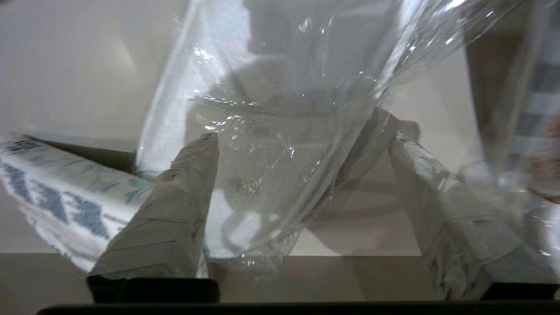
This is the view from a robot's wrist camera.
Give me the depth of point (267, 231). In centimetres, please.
19.1 centimetres
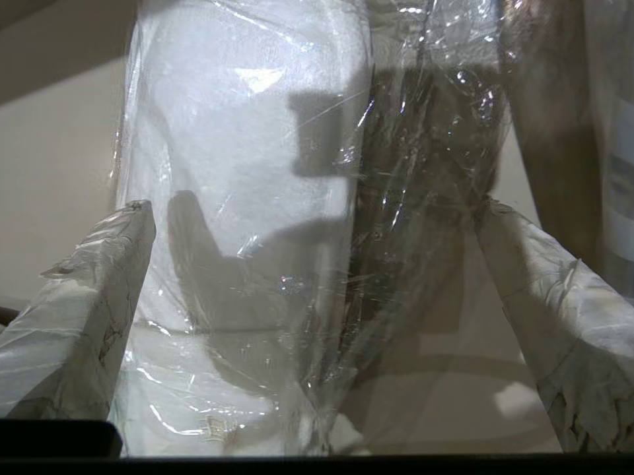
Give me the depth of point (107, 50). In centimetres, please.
16.4 centimetres
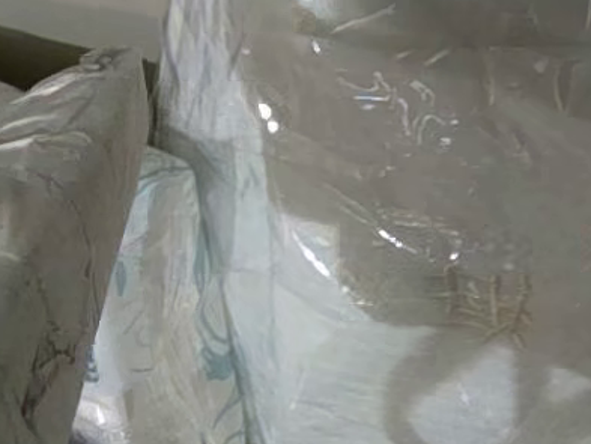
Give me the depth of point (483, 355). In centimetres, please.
16.4 centimetres
